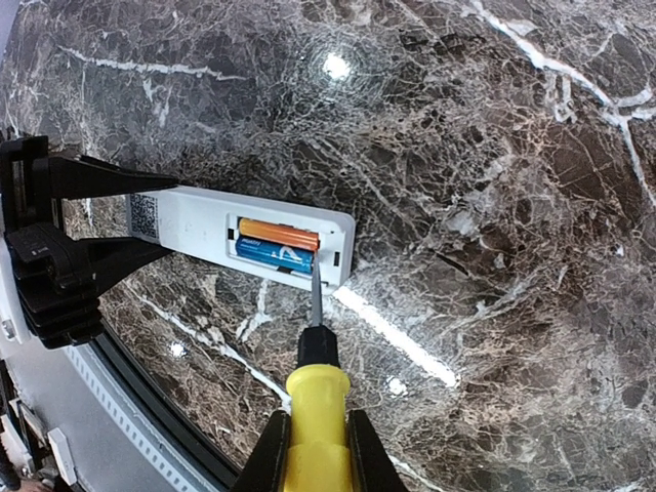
Q1. Tell me how far into the scene pixel <398, 327> sits, measured from the camera. Give it in metres. Roughly is fine. Tell me briefly.
A1. The z-distance from the camera to pixel <398, 327> is 0.17 metres.

Q2. How far does the camera sit from pixel <502, 460>? Give it in metres. Roughly is fine. Tell me briefly.
A2. In camera coordinates, pixel <502, 460> has a depth of 0.15 metres.

Q3. Depth estimate for pixel <363, 78>, please. Give it in metres. Roughly is fine. Tell me briefly.
A3. The estimated depth of pixel <363, 78> from the camera is 0.15 metres.

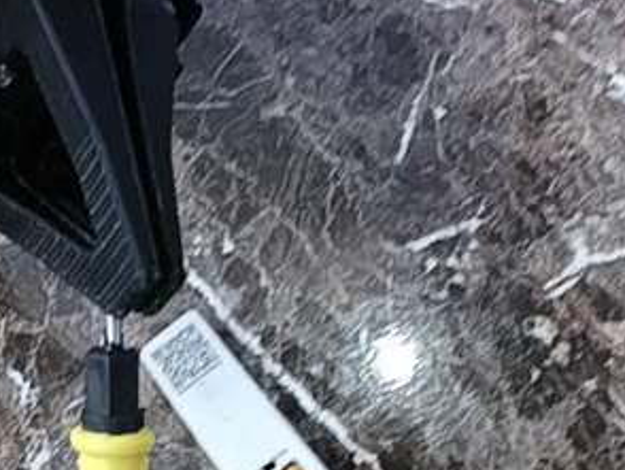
Q4. Tell me how far into the scene pixel <317, 262> sits, measured from the camera. Give it in metres. Roughly is fine. Tell me briefly.
A4. The z-distance from the camera to pixel <317, 262> is 0.37 metres.

Q5. How far does the camera sit from pixel <39, 398>? Give it in metres. Roughly is fine. Tell me briefly.
A5. In camera coordinates, pixel <39, 398> has a depth of 0.36 metres.

Q6. Depth estimate for pixel <156, 164>, please. Give it in metres. Roughly is fine. Tell me briefly.
A6. The estimated depth of pixel <156, 164> from the camera is 0.16 metres.

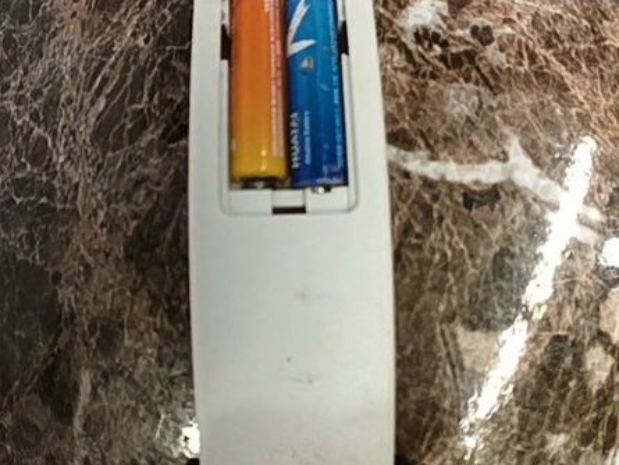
Q7. Tell me how far into the scene pixel <82, 407> sits, measured from the camera. Give it in metres. Roughly is fine. Tell me briefly.
A7. The z-distance from the camera to pixel <82, 407> is 0.10 metres.

Q8. How far does the camera sit from pixel <164, 390>? Give it in metres. Roughly is fine. Tell me briefly.
A8. In camera coordinates, pixel <164, 390> has a depth of 0.10 metres.

Q9. Depth estimate for pixel <194, 313>, please. Give it in metres. Roughly is fine. Tell me briefly.
A9. The estimated depth of pixel <194, 313> from the camera is 0.08 metres.

